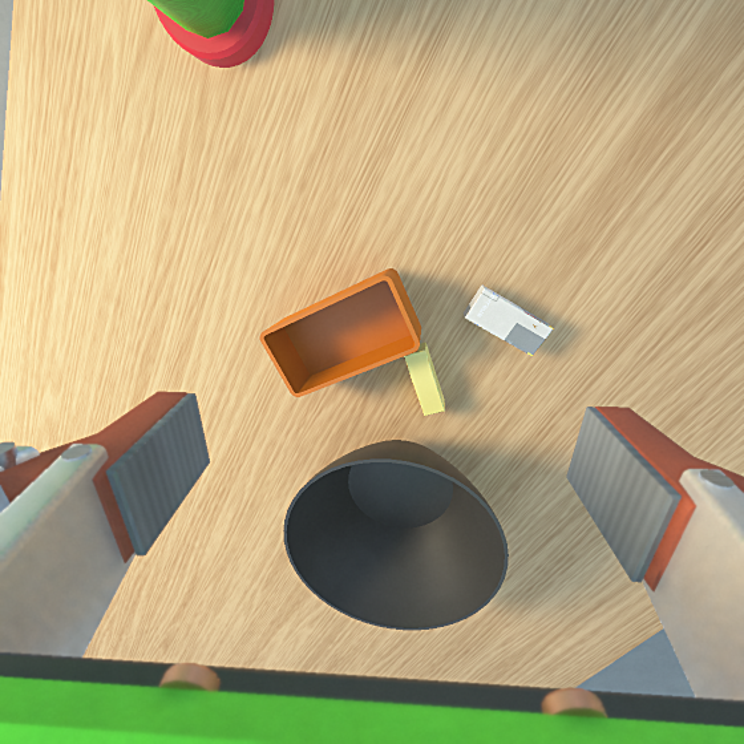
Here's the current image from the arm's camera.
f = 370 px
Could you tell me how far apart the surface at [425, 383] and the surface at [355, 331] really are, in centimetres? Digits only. 8.4
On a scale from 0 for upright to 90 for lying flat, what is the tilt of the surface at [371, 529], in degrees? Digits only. 29
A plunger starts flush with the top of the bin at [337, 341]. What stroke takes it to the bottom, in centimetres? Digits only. 4.6
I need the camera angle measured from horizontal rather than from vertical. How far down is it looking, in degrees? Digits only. 66
